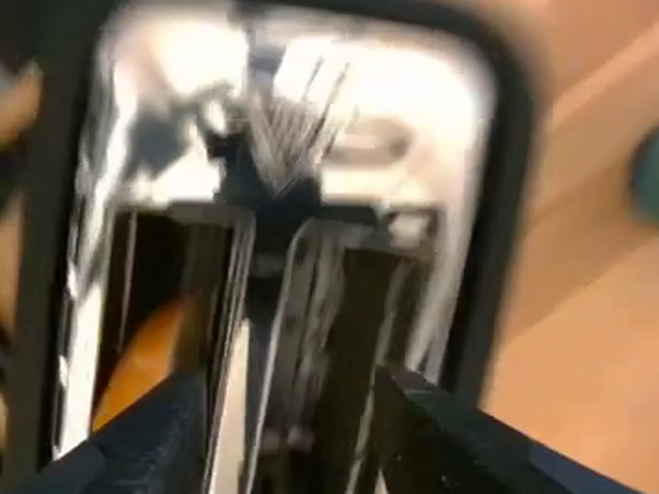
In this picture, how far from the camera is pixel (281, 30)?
14.4 cm
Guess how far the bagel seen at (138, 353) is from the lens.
14.8 cm
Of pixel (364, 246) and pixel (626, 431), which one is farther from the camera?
pixel (626, 431)
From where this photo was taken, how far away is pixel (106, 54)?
13.8 cm
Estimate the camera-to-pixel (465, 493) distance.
7.4 cm
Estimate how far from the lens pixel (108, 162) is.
14.1 cm
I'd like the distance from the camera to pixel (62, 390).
14.8 cm
